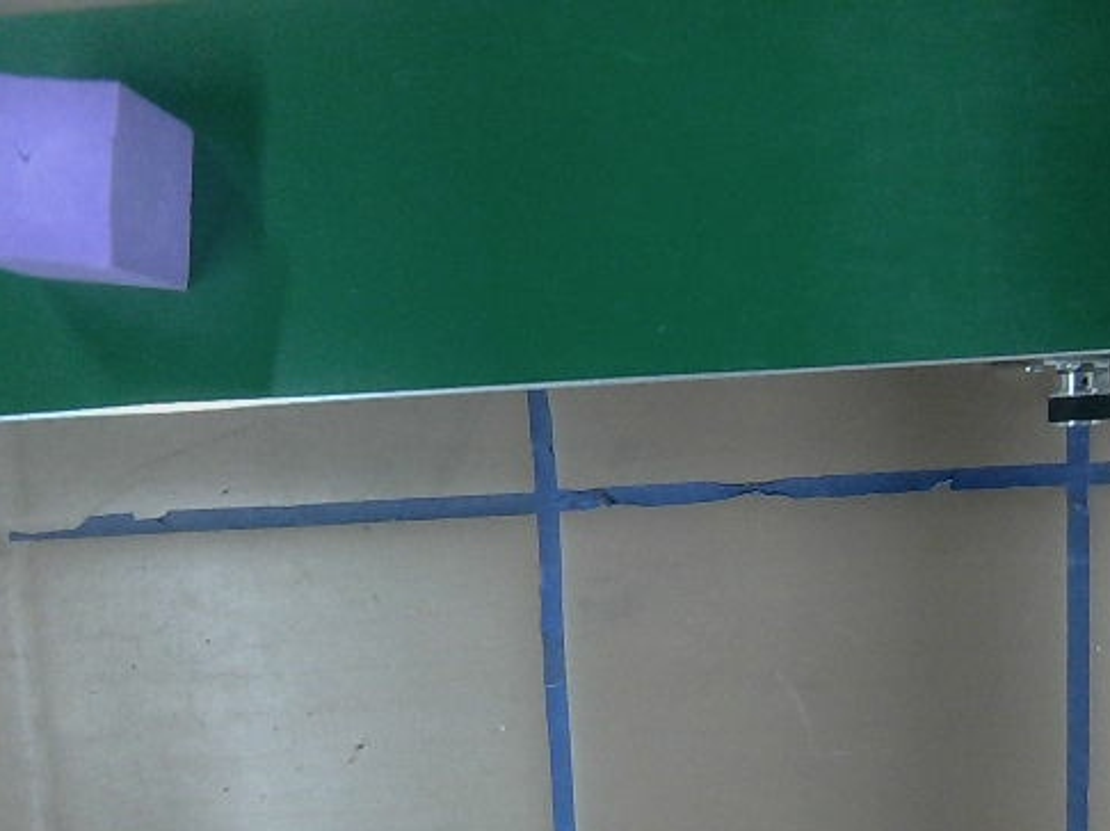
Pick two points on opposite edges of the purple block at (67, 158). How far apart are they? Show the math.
Real size ≈ 6.6 cm
Edges: (59, 276), (73, 80)
Apparent size = √((73 − 59)² + (276 − 80)²) = 196 px
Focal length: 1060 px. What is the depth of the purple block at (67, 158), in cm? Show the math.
Distance from the camera = focal length × real size ÷ apparent size = 1060 × 6.6 ÷ 196 = 35.7 cm
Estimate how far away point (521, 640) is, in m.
0.49
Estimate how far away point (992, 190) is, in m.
0.39
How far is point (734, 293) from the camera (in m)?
0.40
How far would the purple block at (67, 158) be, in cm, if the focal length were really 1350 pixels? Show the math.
Distance from the camera = focal length × real size ÷ apparent size = 1350 × 6.6 ÷ 196 = 45.5 cm
